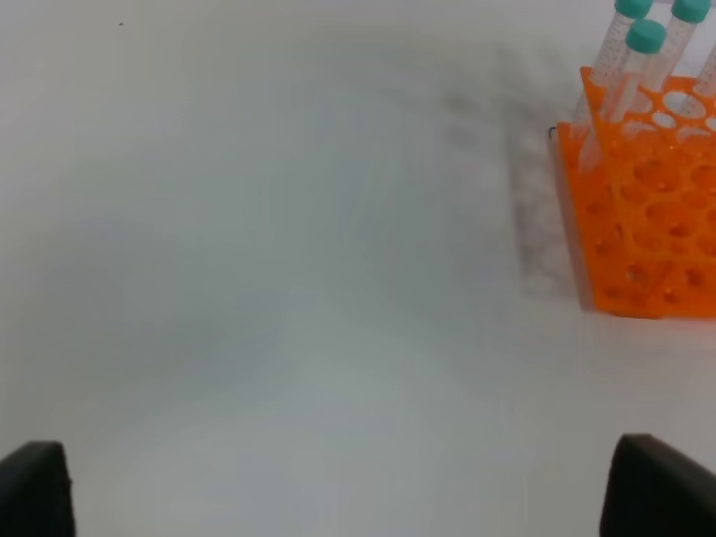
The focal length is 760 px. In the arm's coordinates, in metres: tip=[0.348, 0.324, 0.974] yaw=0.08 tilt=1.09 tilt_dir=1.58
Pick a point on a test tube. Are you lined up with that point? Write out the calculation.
Test tube: at (647, 34)
Spot straight below the gripper: below the picture
Error right in the picture ≈ 0.199 m
Error up in the picture ≈ 0.337 m
Picture right, in the arm's axes = (cos(yaw), sin(yaw)) = (cos(0.08), sin(0.08)) = (0.997, 0.080)
Picture up, in the arm's axes = (-sin(yaw), cos(yaw)) = (-0.080, 0.997)
Move = error right × picture right + error up × picture up = 0.199 × (0.997, 0.080) + 0.337 × (-0.080, 0.997) = (0.171, 0.352) m
Target = tip + move = (0.348, 0.324) + (0.171, 0.352) = (0.519, 0.676) m
Length of the move = √(0.171² + 0.352²) = 0.391 m
Lined up (within 0.02 m)? 0.391 ≥ 0.02, so no
